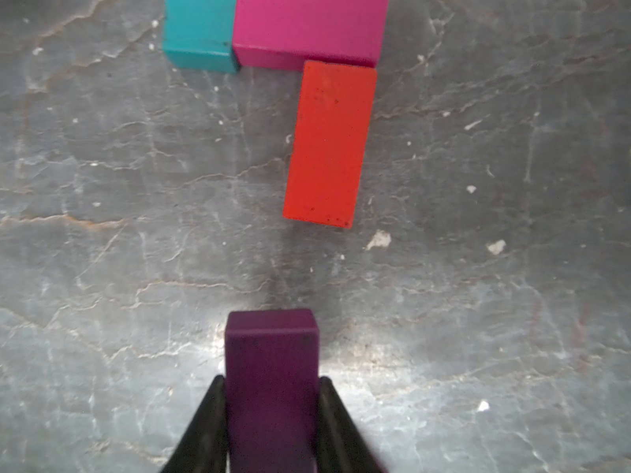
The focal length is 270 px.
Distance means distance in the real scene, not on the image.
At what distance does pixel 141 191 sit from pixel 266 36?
8.8cm

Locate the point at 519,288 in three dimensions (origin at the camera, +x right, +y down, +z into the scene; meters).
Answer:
(0.092, 0.022, 0.137)

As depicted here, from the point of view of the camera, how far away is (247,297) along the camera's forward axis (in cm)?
12.9

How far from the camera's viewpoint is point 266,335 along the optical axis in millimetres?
77

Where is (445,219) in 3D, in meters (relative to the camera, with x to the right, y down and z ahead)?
(0.058, -0.007, 0.132)

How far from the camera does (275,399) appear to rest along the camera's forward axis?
79mm

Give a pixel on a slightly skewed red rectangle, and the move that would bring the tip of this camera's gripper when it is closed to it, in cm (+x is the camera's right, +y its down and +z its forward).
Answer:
(327, 143), offset (1.7, -8.6, 1.7)

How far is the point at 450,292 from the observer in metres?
0.135

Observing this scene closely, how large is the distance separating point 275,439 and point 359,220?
0.088m

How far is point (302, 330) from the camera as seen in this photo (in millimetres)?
79

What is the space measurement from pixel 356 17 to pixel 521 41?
0.244 feet

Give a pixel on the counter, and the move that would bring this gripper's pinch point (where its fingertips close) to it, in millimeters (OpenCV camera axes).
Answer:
(34, 286), offset (-138, -25, 28)

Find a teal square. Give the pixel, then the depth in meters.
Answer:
(198, 36), 0.105 meters

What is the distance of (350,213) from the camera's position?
0.114m

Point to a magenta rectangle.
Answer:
[308, 28]

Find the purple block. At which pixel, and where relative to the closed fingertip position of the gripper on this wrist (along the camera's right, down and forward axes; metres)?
[273,360], offset (0.000, -0.017, -0.017)

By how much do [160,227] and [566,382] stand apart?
0.206 meters

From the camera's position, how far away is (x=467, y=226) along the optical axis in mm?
133

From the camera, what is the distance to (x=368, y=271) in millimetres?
132

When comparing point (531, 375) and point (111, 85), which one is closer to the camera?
point (111, 85)

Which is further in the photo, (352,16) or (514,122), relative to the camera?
(514,122)
